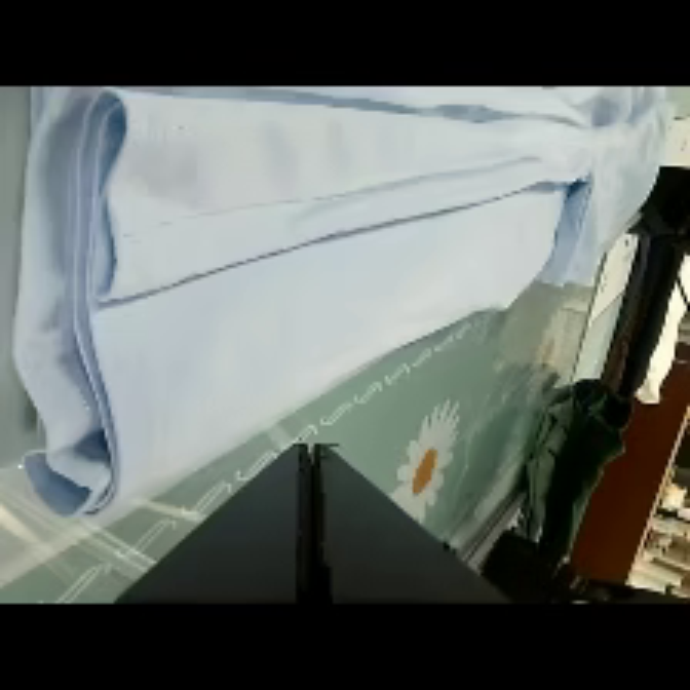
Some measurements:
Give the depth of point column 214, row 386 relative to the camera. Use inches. 11.7
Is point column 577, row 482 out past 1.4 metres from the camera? no
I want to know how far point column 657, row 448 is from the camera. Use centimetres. 477.4
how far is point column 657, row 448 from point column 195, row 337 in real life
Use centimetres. 505.0
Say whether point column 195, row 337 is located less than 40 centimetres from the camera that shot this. yes
